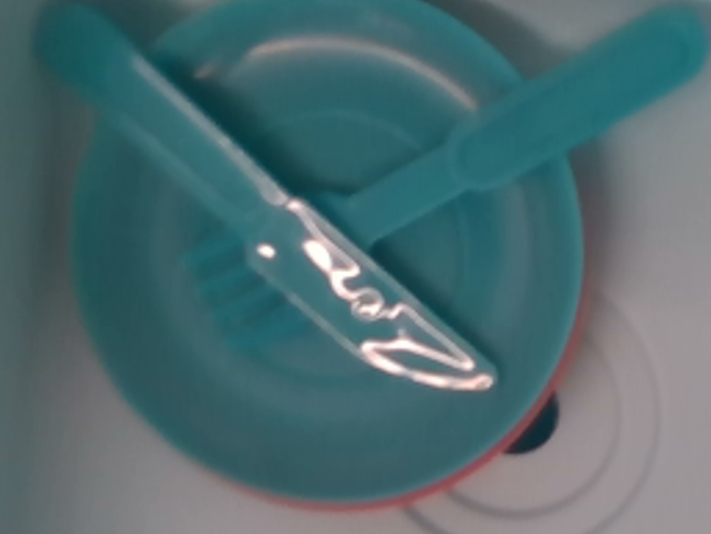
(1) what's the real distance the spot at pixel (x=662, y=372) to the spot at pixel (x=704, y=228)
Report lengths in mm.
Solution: Straight line: 29mm.
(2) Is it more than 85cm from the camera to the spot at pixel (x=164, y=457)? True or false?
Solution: false
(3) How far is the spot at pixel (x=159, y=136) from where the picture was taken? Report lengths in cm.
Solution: It's 32.5cm away.
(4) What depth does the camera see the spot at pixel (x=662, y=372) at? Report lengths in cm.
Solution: Depth: 32.4cm.
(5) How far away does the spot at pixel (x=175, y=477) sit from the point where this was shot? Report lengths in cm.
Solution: 34.5cm, roughly.
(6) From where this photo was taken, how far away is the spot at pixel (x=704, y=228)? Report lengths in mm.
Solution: The camera is 321mm from the spot at pixel (x=704, y=228).
